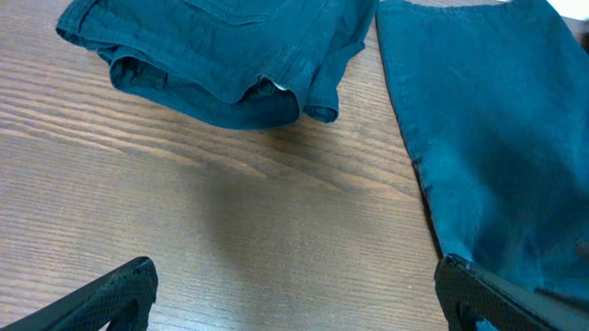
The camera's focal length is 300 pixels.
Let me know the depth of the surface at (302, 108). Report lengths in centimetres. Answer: 25.2 cm.
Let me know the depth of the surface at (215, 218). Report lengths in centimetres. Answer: 27.1 cm.
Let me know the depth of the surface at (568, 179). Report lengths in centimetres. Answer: 32.1 cm.
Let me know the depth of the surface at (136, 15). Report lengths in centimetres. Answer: 28.2 cm.
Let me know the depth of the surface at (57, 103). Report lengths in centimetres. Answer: 28.7 cm.
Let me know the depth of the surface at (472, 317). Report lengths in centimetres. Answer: 8.2 cm.
